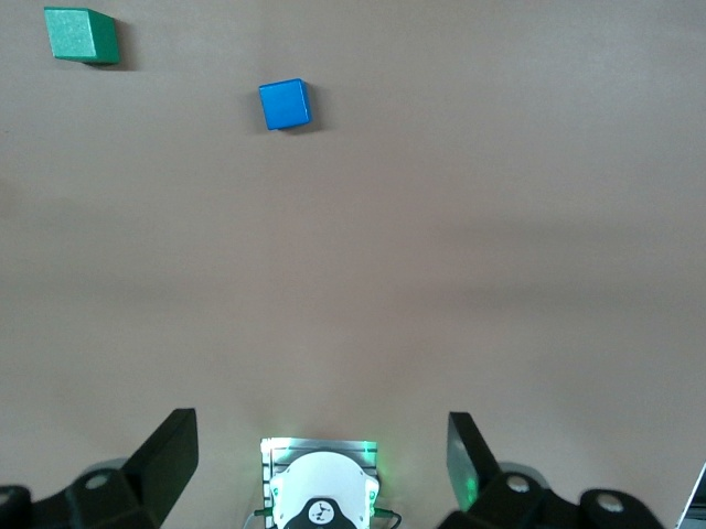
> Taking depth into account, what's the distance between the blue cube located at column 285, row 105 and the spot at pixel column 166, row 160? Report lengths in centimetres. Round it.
Around 19 cm, point to point.
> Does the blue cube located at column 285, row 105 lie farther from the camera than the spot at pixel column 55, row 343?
no
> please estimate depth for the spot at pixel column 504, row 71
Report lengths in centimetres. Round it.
It's 52 cm away.
